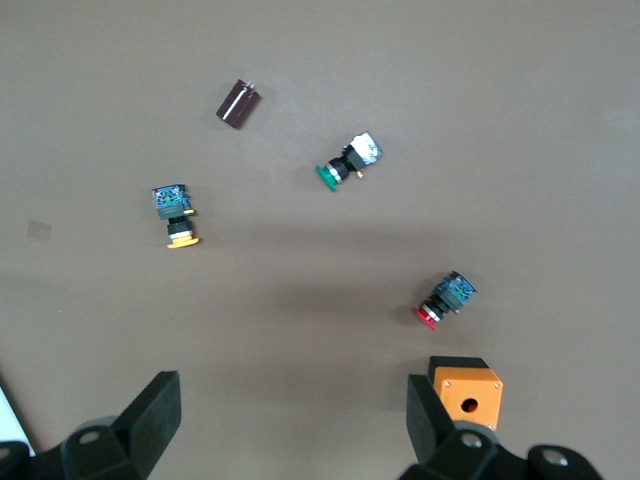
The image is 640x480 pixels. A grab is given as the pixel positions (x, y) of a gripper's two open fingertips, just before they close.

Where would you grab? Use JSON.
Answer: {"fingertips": [[222, 93], [256, 118]]}

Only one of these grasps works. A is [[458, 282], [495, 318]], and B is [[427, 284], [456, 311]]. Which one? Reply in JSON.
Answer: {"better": "B", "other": "finger_hits_object"}

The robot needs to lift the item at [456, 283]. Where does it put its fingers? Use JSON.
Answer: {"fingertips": [[427, 275], [460, 316]]}

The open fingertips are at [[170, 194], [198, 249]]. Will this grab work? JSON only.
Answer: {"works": false, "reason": "finger_hits_object"}

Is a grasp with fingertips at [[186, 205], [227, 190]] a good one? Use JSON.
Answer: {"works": false, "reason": "finger_hits_object"}

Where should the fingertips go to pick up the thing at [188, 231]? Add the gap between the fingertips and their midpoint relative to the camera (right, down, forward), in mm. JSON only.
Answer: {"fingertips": [[153, 221], [207, 206]], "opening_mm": 76, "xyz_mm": [-185, -36, 502]}

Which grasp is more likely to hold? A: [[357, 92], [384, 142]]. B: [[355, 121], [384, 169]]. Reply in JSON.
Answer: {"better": "B", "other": "slips"}

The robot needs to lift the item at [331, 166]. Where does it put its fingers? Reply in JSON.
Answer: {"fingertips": [[335, 143], [364, 183]]}

